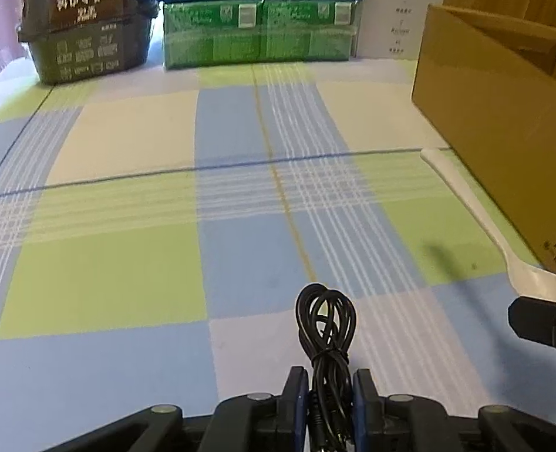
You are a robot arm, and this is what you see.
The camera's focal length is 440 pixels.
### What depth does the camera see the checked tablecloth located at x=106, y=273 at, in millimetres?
Maybe 288mm.

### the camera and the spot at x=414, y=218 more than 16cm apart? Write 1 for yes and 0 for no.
1

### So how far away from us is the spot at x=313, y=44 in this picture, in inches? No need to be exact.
Roughly 23in from the viewpoint.

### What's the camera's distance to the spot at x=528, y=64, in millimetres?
280mm, roughly.

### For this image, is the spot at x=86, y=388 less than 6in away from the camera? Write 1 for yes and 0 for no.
0

